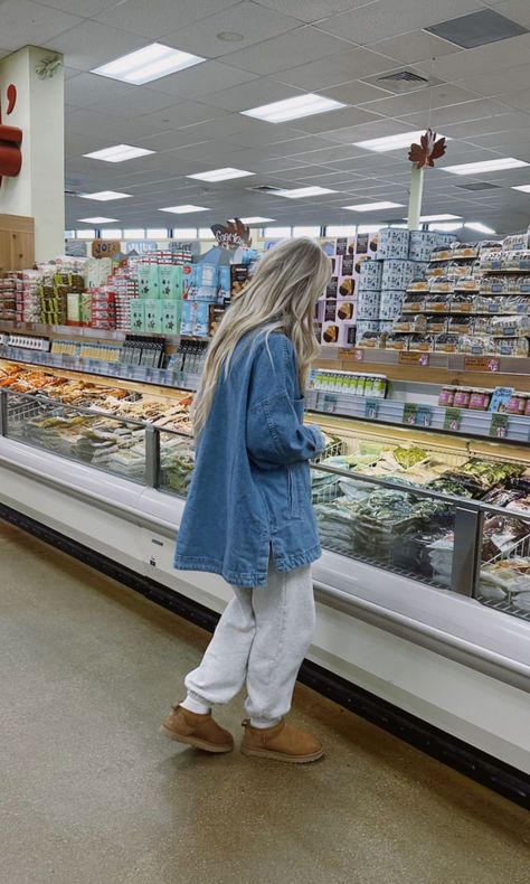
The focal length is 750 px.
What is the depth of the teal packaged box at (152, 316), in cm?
418.8
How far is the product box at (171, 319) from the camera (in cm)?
409.8
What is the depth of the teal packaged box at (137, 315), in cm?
428.5
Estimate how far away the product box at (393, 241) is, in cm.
350.8
